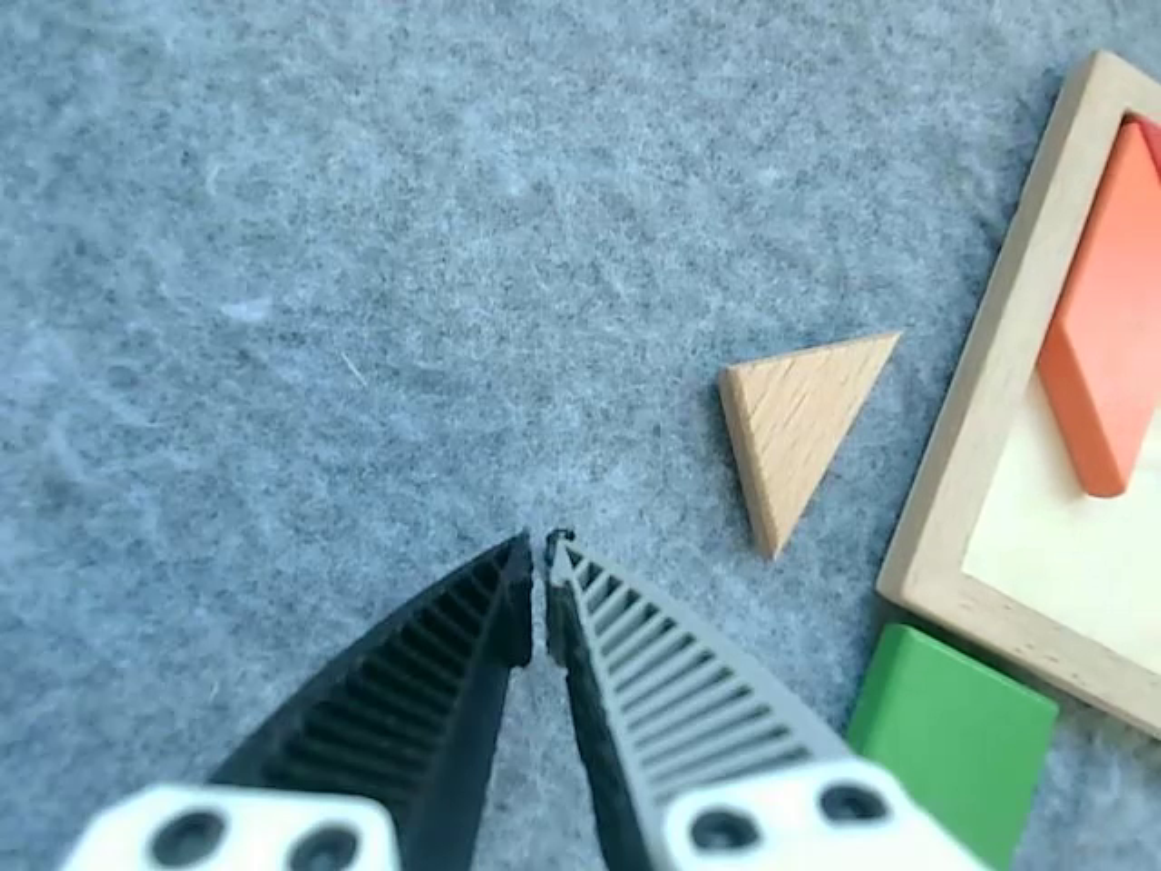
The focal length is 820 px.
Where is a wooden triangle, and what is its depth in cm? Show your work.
Location: (791, 407)
Edge pixels: (719, 381), (838, 447)
Span in pixels = √((838 - 719)² + (447 - 381)²) = 136 px
Real span ≈ 2.4 cm
Depth = focal length · real span / span in pixels = 820 · 2.4 / 136 = 14.5 cm
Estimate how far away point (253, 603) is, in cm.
12.9
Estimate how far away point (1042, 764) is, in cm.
15.4
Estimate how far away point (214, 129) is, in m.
0.136
